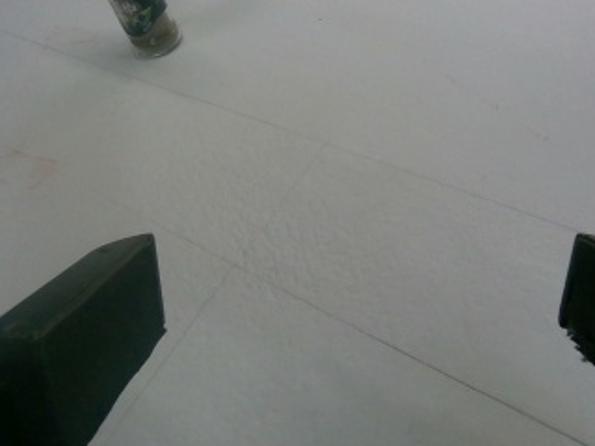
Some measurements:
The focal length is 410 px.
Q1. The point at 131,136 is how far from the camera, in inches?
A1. 10.8

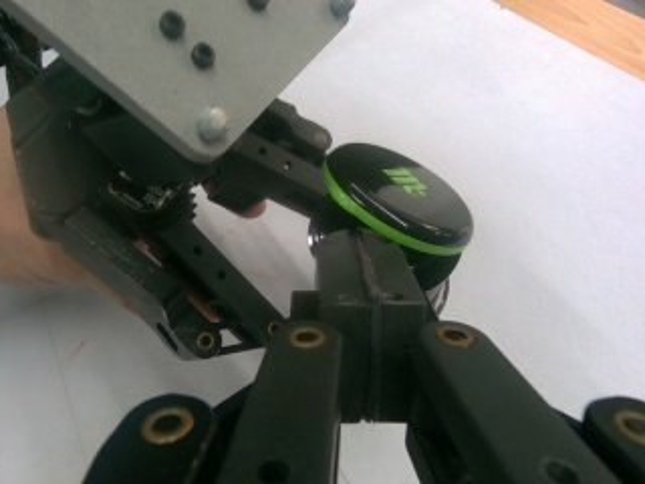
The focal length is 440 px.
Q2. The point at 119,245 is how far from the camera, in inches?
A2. 4.5

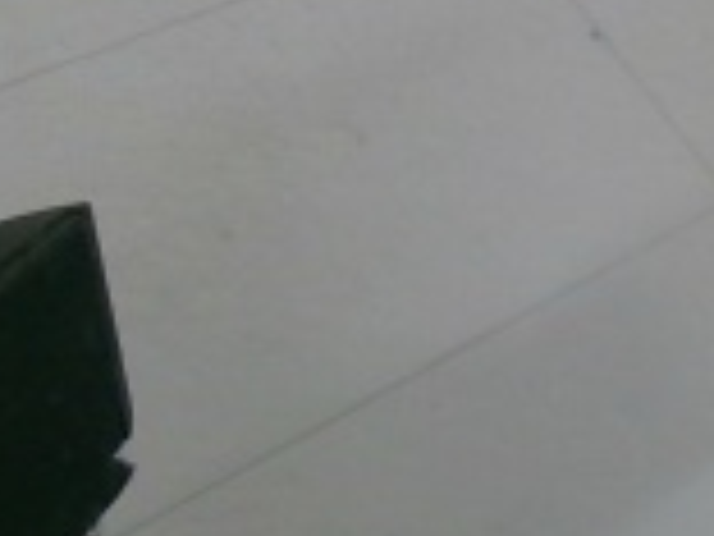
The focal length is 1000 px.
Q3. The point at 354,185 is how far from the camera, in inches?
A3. 8.0

